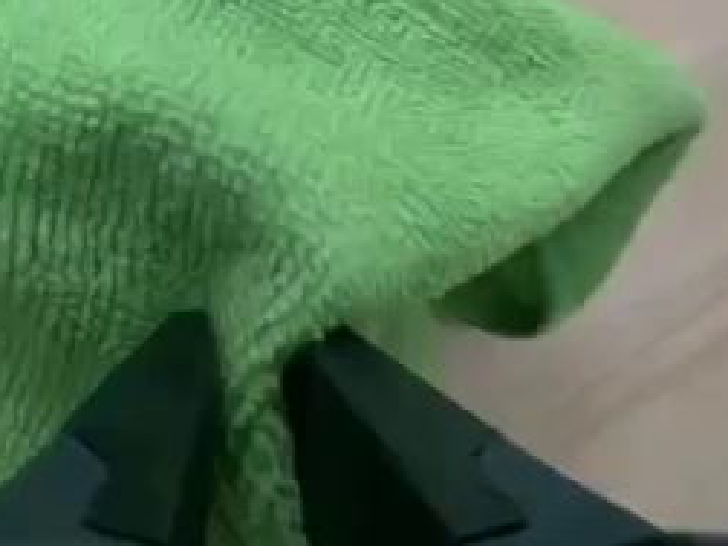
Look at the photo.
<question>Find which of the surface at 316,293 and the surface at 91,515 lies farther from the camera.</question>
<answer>the surface at 316,293</answer>
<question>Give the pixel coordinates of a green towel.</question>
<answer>241,290</answer>
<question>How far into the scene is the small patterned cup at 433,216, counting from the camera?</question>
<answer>I can't answer that: there isn't a small patterned cup in the photo.</answer>
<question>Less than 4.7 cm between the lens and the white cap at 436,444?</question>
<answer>I don't see a white cap.</answer>
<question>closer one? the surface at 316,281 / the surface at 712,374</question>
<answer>the surface at 316,281</answer>
